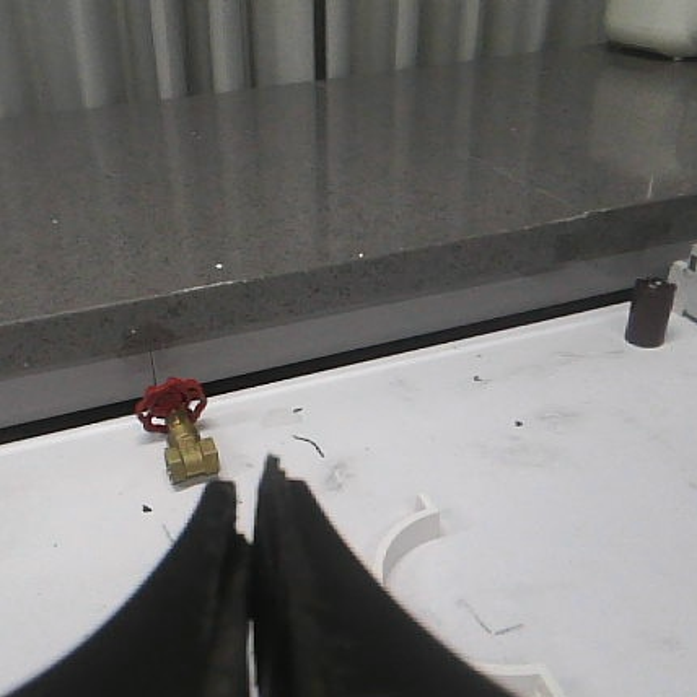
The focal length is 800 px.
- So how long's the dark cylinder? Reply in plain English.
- The estimate for the length of the dark cylinder is 55 mm.
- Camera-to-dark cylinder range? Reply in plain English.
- By my estimate, the dark cylinder is 640 mm from the camera.
